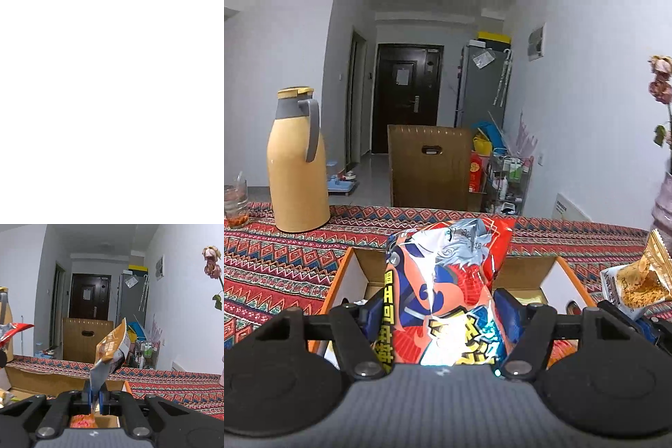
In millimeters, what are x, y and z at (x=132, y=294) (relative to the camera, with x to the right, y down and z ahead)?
(397, -809, 3056)

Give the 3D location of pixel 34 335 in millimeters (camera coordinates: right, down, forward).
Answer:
(-1400, -27, 2716)

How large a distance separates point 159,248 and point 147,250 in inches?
42.68

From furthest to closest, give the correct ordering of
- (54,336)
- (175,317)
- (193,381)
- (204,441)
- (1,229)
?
1. (54,336)
2. (1,229)
3. (175,317)
4. (193,381)
5. (204,441)

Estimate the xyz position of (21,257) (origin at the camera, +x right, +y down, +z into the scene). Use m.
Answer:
(-1.660, -1.528, 2.434)

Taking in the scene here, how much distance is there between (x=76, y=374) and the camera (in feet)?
1.831

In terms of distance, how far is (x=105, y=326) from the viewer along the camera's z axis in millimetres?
1264

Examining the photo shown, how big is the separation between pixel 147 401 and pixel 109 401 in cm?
2.4

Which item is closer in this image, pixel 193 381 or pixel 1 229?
pixel 193 381

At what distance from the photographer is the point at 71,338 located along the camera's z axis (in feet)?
3.838

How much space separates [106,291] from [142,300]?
2.014 m

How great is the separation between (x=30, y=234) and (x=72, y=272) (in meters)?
2.308

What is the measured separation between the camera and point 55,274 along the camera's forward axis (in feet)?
11.163

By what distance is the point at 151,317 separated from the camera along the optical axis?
2.668 metres

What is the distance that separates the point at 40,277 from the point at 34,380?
9.125 ft

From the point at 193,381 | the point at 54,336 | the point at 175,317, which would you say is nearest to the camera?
the point at 193,381

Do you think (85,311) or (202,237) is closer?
(202,237)

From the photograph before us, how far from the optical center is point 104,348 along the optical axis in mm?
101

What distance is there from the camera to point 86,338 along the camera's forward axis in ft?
3.942

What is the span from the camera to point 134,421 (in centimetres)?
6.2

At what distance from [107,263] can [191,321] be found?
4.047 metres

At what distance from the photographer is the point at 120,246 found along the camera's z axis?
3.688 meters

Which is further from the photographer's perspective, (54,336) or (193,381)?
(54,336)
